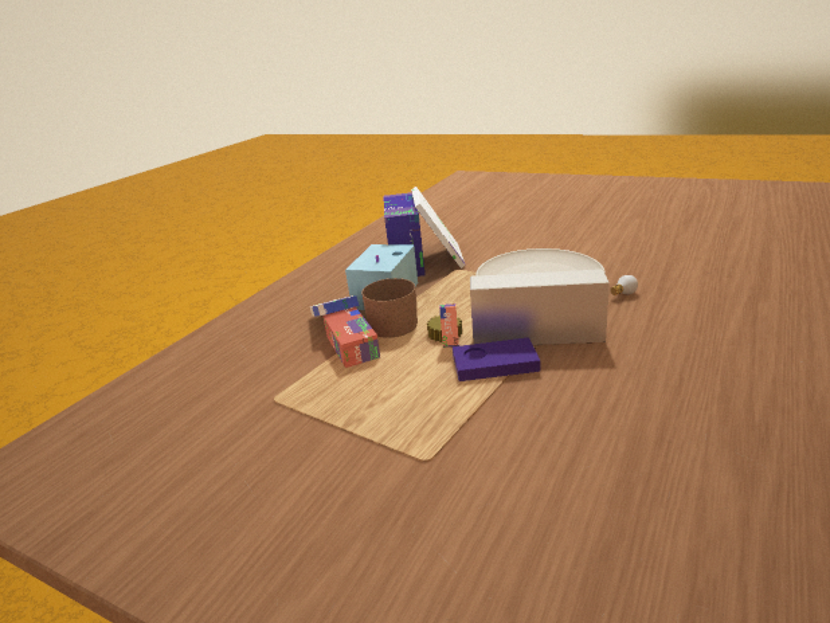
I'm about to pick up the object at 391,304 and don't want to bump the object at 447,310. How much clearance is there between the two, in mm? 51
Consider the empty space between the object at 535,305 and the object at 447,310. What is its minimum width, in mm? 17
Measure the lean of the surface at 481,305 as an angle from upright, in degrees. 0
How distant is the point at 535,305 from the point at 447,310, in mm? 97
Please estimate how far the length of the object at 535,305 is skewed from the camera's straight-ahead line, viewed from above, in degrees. 81
